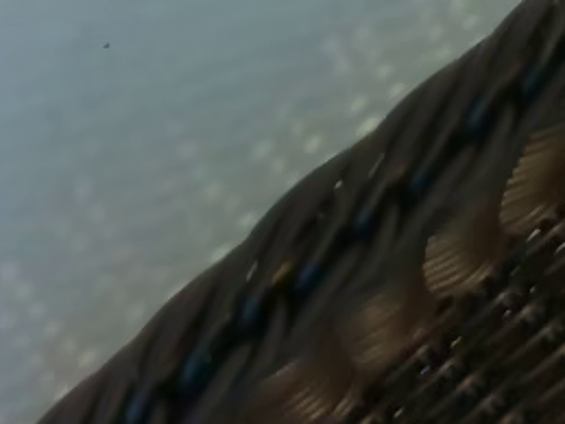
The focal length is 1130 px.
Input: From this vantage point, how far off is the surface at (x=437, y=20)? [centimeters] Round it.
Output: 26
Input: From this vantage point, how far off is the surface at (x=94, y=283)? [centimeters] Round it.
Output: 26
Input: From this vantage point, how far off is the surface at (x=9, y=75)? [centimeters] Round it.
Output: 25
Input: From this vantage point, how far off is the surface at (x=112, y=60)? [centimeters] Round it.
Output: 26
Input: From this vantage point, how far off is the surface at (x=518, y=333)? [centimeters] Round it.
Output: 26
